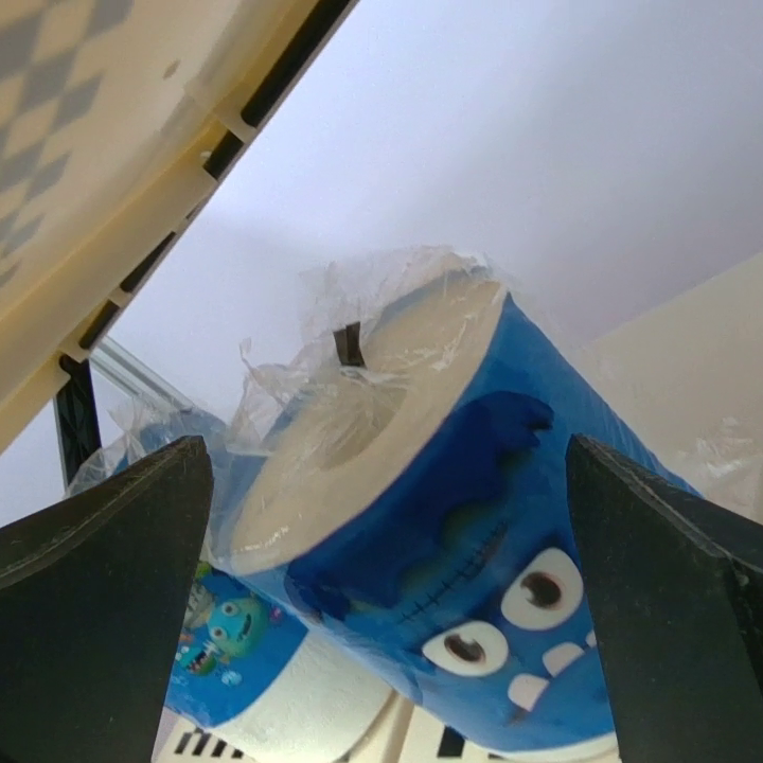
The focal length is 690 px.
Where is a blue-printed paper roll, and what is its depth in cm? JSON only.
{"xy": [398, 531], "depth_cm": 15.0}
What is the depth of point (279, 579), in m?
0.16
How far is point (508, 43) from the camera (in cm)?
43.0
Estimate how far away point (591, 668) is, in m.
0.16
